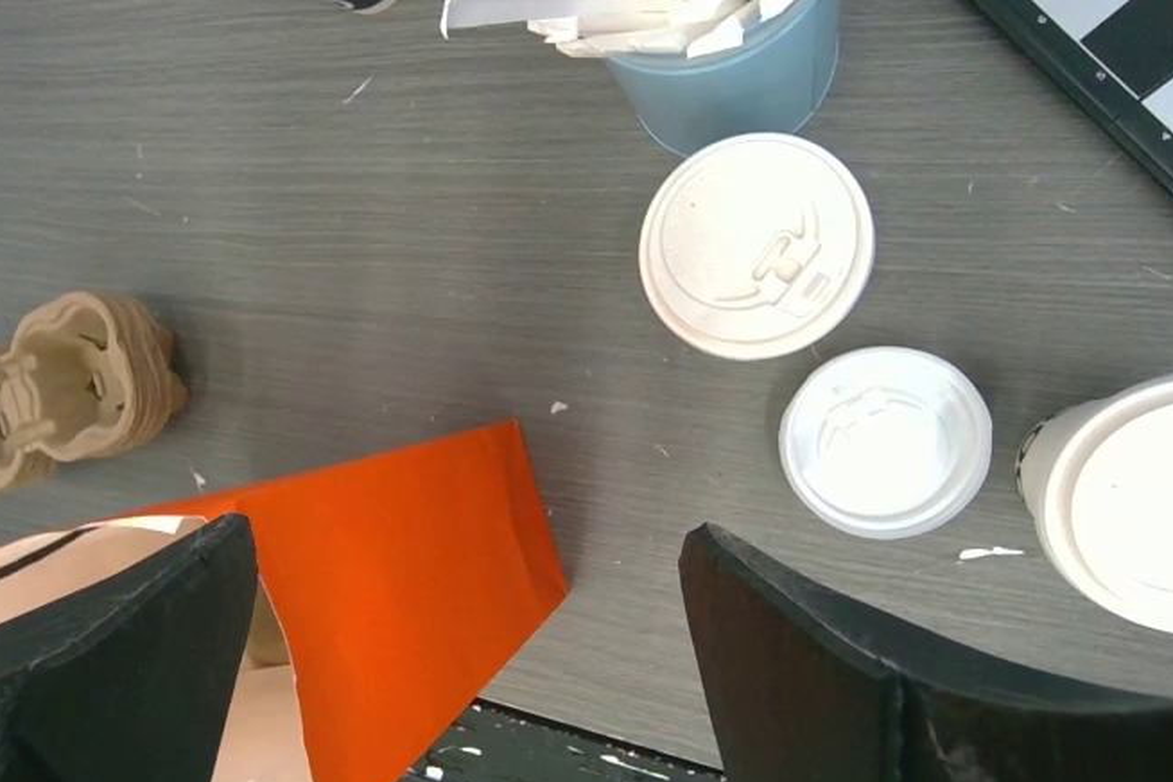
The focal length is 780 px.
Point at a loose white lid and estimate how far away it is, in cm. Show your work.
Position in the image: (883, 443)
Opposite edges: (885, 347), (885, 538)
Apparent size = 538 − 347 = 191 px
Actual size ≈ 9.3 cm
Distance = focal length × actual size / apparent size = 780 × 9.3 / 191 = 38.0 cm
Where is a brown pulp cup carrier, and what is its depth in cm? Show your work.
Position in the image: (45, 393)
Opposite edges: (23, 319), (71, 462)
Apparent size = √((71 − 23)² + (462 − 319)²) = 151 px
Actual size ≈ 10.4 cm
Distance = focal length × actual size / apparent size = 780 × 10.4 / 151 = 53.7 cm
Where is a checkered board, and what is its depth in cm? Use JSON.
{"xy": [1148, 74], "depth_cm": 32.7}
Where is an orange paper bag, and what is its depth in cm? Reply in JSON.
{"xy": [397, 574], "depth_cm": 30.1}
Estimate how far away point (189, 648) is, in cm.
11.5
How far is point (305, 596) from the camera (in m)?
0.25
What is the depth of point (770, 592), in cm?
10.4
